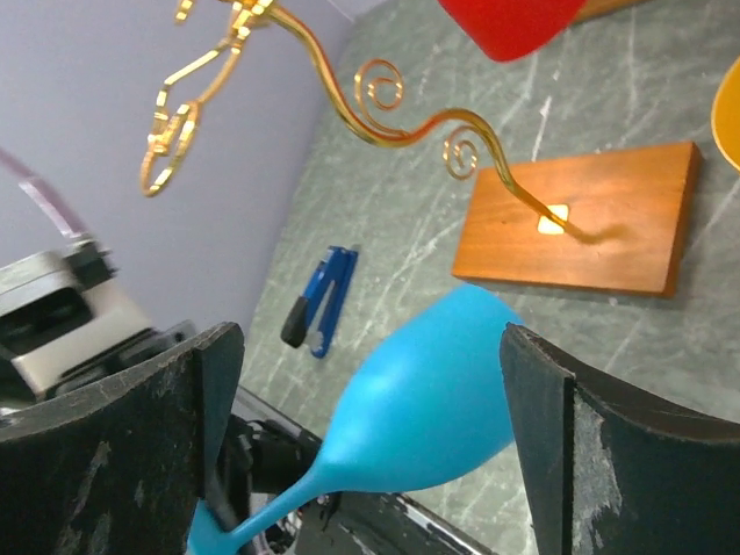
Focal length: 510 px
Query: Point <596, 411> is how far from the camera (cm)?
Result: 8.0
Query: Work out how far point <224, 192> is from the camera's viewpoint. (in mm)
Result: 851
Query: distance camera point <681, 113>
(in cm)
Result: 39.7
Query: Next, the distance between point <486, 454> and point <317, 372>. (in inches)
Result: 18.5
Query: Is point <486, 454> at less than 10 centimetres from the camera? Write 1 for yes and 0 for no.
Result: 0
